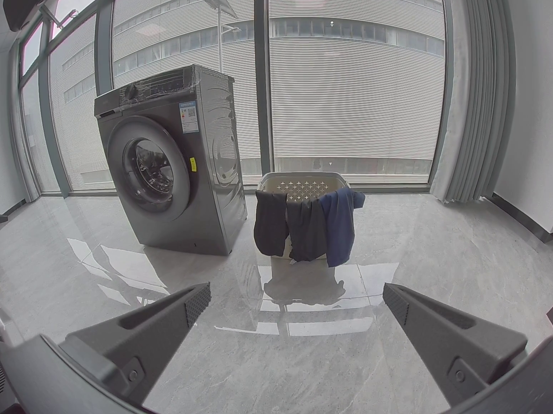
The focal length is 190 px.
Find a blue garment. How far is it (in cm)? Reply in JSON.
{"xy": [338, 204], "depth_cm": 66.8}
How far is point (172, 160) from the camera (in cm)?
62.6
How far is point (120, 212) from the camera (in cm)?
125.0
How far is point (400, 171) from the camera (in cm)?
148.6
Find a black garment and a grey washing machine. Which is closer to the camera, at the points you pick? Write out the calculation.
Black garment: at (271, 231), depth ~ 70.5 cm
Grey washing machine: at (168, 126), depth ~ 59.0 cm
Depths: 59.0 < 70.5
Closer: grey washing machine
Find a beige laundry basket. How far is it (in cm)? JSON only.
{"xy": [302, 185], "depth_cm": 93.9}
